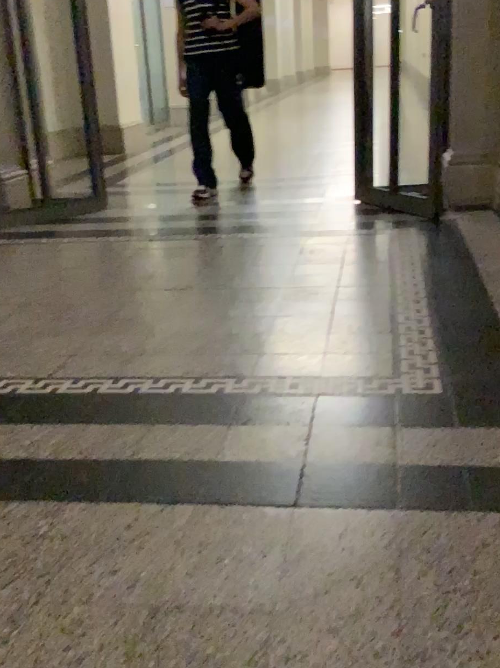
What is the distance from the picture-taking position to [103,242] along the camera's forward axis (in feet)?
14.6

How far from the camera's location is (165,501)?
1780 millimetres

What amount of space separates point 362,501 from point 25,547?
66cm

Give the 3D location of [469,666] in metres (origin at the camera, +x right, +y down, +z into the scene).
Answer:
(0.31, 0.47, 1.25)

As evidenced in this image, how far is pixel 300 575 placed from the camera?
149cm

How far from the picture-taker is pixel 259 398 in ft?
7.50

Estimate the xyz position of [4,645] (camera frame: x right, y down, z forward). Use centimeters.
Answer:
(-38, 48, 134)

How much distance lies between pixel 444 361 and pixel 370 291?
78cm

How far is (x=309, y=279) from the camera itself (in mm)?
3442

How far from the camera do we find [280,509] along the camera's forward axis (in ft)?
5.65

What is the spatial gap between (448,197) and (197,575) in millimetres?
3683

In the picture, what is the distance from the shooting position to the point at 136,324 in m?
3.01

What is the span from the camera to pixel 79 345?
9.28ft

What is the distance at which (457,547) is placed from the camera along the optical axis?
1.56 m

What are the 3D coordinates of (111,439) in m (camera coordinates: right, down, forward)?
(-0.33, 0.25, 2.09)
